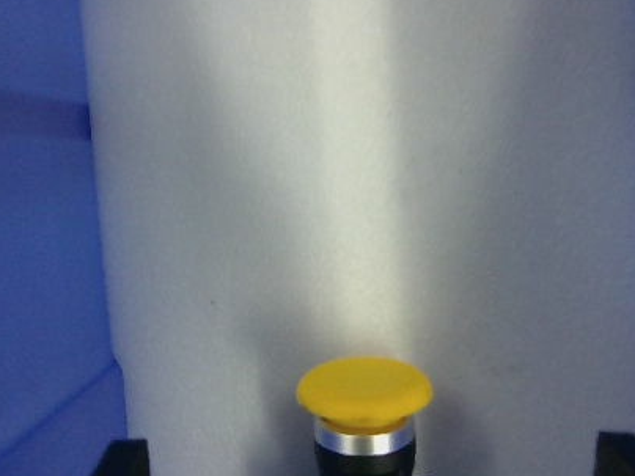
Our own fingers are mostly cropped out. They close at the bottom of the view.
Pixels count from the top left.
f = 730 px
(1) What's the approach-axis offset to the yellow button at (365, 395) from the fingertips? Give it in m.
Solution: 0.070 m
